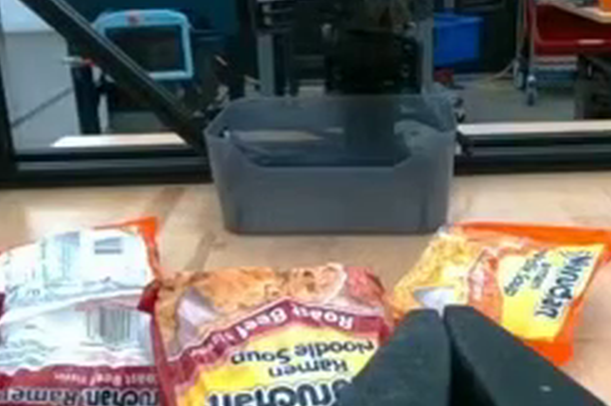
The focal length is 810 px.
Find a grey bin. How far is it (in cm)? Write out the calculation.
Location: (340, 183)
Endpoints: (210, 164), (452, 164)
Size in the image = 452 − 210 = 242 px
Actual size ≈ 17.9 cm
Depth = focal length × actual size ÷ size in the image = 810 × 17.9 ÷ 242 = 59.9 cm
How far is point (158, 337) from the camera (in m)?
0.390
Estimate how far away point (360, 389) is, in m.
0.078
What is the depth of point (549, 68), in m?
4.328
